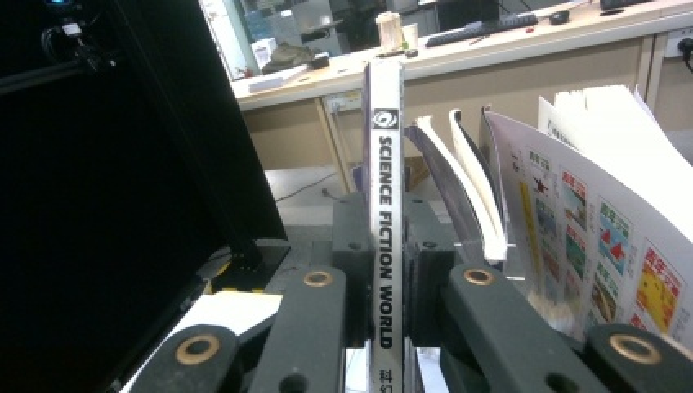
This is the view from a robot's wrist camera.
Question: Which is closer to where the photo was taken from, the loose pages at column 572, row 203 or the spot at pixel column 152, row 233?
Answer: The loose pages at column 572, row 203.

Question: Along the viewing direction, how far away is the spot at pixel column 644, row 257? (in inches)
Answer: 5.5 inches.

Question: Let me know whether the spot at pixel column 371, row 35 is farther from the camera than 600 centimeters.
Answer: No.

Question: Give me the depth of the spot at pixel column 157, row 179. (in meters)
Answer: 1.426 meters.

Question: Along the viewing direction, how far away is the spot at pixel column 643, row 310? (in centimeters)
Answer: 14.5 centimeters.

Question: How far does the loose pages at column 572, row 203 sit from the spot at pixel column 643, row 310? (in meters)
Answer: 0.062 meters.

